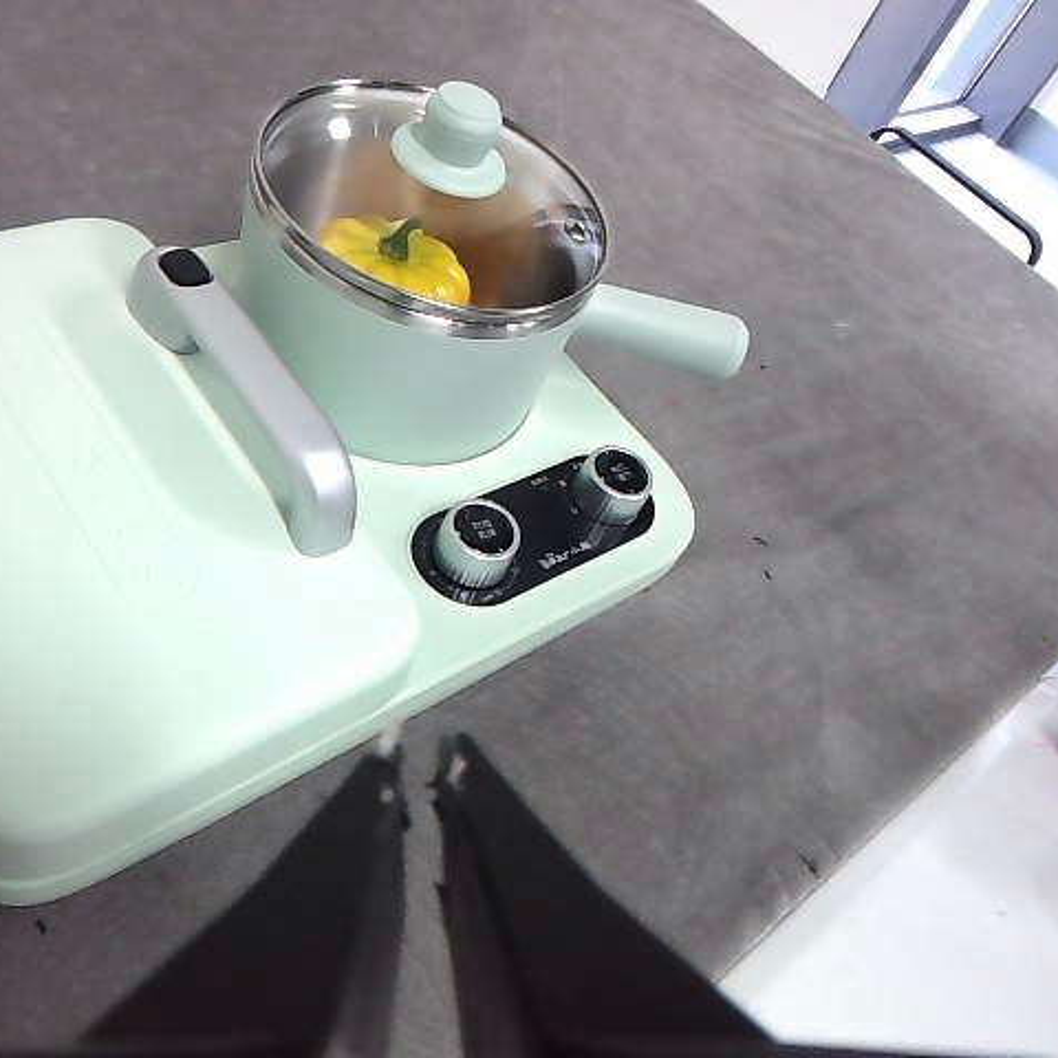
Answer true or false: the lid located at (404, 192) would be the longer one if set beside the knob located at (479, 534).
true
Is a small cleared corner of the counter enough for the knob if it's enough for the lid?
yes
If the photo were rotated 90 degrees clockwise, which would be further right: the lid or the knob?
the lid
